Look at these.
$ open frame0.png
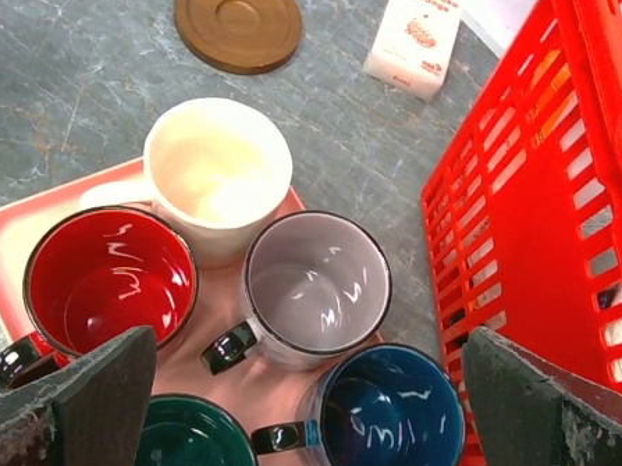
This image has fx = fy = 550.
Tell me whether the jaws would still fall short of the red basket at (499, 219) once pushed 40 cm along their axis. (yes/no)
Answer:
No.
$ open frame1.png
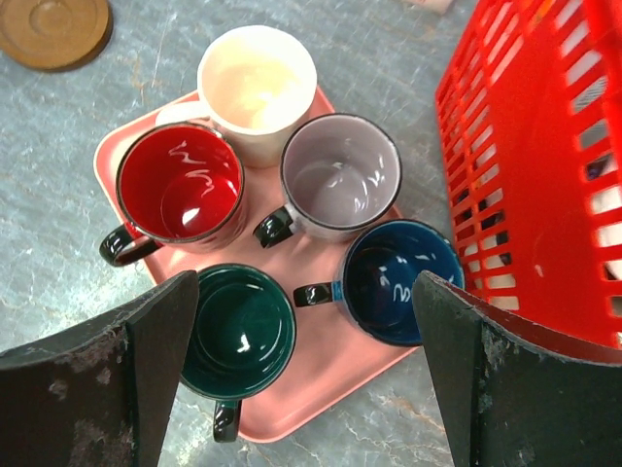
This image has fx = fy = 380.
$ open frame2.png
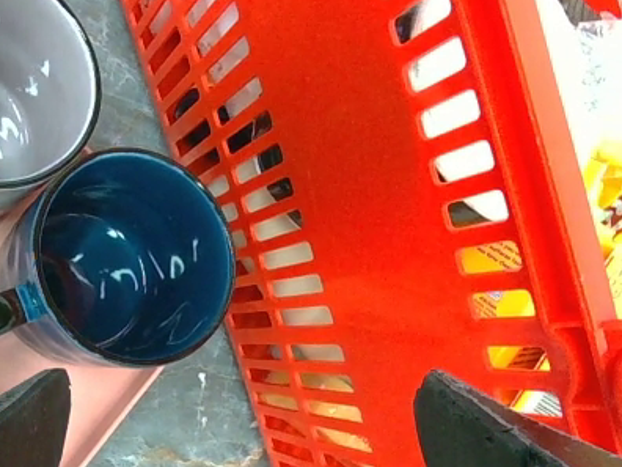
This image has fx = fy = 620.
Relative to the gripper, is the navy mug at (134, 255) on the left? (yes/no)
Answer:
Yes.
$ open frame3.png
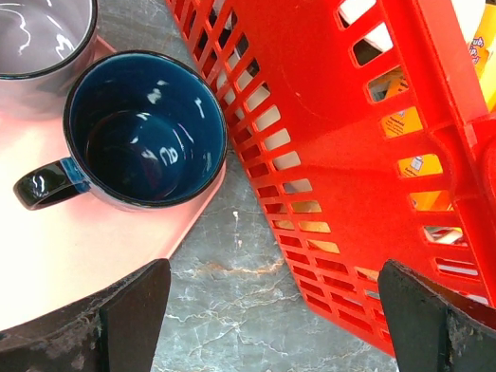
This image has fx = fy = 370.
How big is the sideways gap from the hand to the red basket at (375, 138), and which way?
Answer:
Right: 4.4 cm.
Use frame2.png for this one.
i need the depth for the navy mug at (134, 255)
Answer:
~32.4 cm.
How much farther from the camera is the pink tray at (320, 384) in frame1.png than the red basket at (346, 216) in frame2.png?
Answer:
8.4 cm.
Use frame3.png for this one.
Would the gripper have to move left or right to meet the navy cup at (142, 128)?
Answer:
Left.
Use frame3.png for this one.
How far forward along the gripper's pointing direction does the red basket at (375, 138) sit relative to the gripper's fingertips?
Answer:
~4.8 cm.
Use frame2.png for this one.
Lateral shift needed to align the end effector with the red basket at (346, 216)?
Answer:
Right: 4.2 cm.
